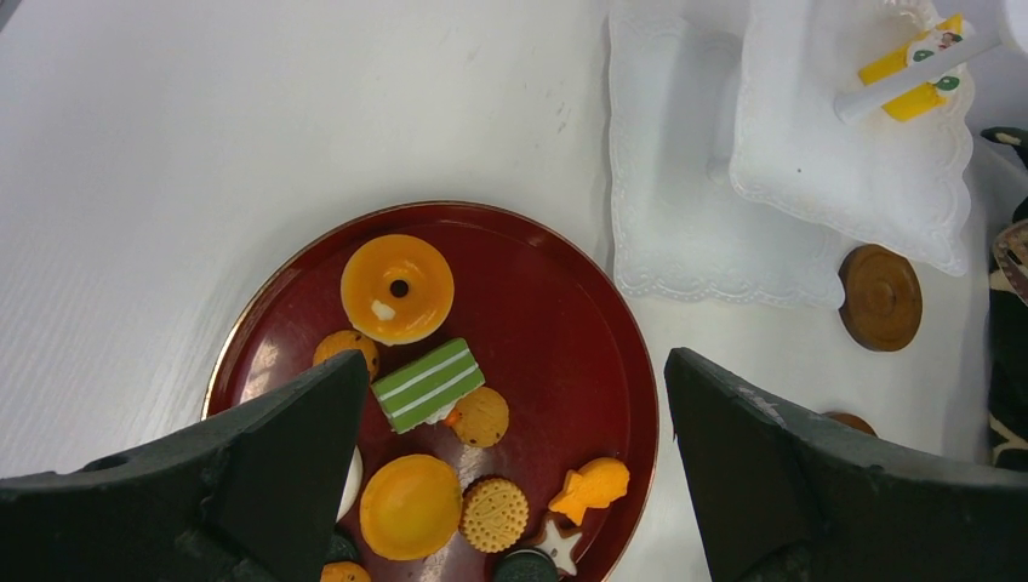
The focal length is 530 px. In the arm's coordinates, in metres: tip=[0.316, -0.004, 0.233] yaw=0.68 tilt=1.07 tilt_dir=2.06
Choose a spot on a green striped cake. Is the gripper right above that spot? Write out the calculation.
Green striped cake: at (428, 383)
Going straight down, the gripper lands at: (415, 366)
Offset right in the picture ≈ 0.009 m
Offset up in the picture ≈ -0.011 m
Picture right, in the arm's axes = (cos(yaw), sin(yaw)) = (cos(0.68), sin(0.68)) = (0.778, 0.629)
Picture up, in the arm's axes = (-sin(yaw), cos(yaw)) = (-0.629, 0.778)
Move = offset right × picture right + offset up × picture up = 0.009 × (0.778, 0.629) + (-0.011) × (-0.629, 0.778) = (0.014, -0.003) m
New position = tip + move = (0.316, -0.004) + (0.014, -0.003) = (0.330, -0.007) m
Length of the move = √(0.014² + (-0.003)²) = 0.014 m
Lined up (within 0.02 m)? 0.014 < 0.02, so yes
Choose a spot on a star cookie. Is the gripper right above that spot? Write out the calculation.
Star cookie: at (561, 547)
Going straight down, the gripper lands at: (415, 366)
Offset right in the picture ≈ 0.109 m
Offset up in the picture ≈ -0.126 m
Picture right, in the arm's axes = (cos(yaw), sin(yaw)) = (cos(0.68), sin(0.68)) = (0.778, 0.629)
Picture up, in the arm's axes = (-sin(yaw), cos(yaw)) = (-0.629, 0.778)
Move = offset right × picture right + offset up × picture up = 0.109 × (0.778, 0.629) + (-0.126) × (-0.629, 0.778) = (0.164, -0.029) m
New position = tip + move = (0.316, -0.004) + (0.164, -0.029) = (0.480, -0.033) m
Length of the move = √(0.164² + (-0.029)²) = 0.167 m
Lined up (within 0.02 m)? 0.167 ≥ 0.02, so no
